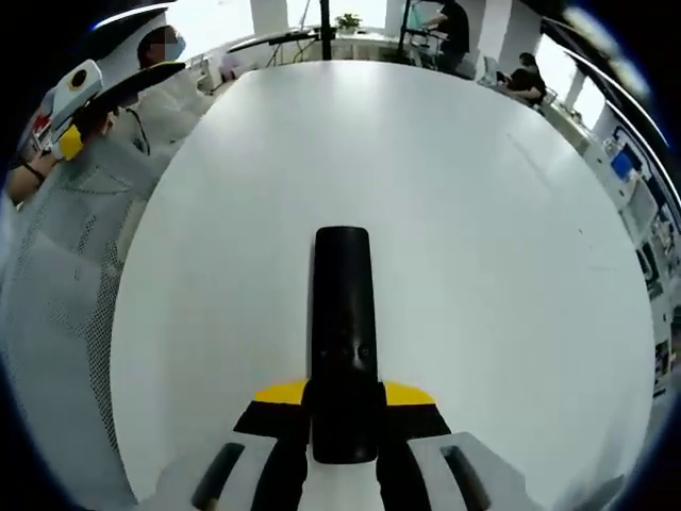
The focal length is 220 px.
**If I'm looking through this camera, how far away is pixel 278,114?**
26.2 centimeters

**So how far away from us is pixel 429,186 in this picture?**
19.3 centimeters

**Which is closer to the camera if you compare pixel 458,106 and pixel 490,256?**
Pixel 490,256

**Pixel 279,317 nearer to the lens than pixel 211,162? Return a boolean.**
True

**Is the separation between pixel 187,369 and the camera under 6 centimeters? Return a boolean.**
False

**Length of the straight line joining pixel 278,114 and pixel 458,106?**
33.9 centimeters

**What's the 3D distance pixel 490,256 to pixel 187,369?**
25.3 centimeters

